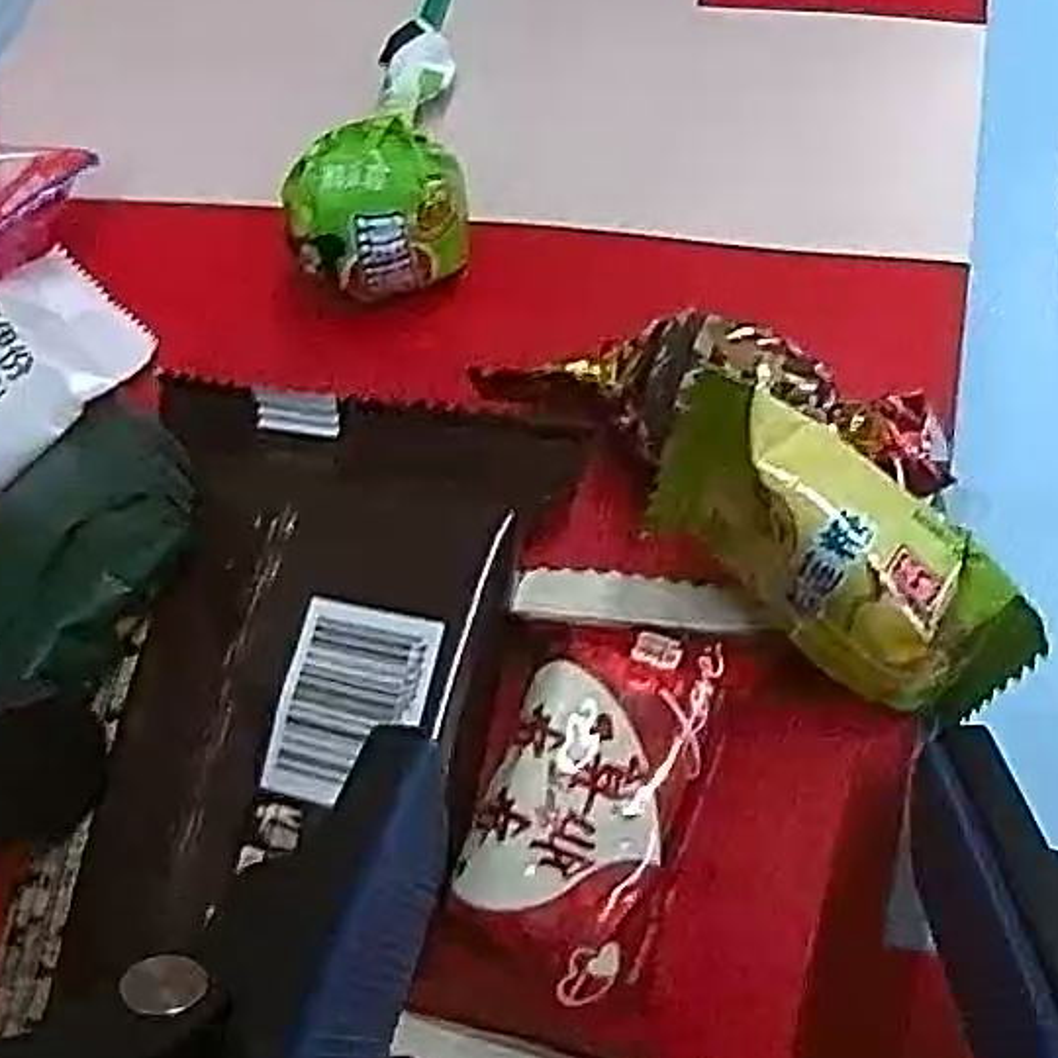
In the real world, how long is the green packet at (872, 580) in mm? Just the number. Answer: 42
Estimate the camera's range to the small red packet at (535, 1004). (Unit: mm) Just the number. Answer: 111
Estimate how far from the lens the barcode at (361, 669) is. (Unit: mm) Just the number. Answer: 129
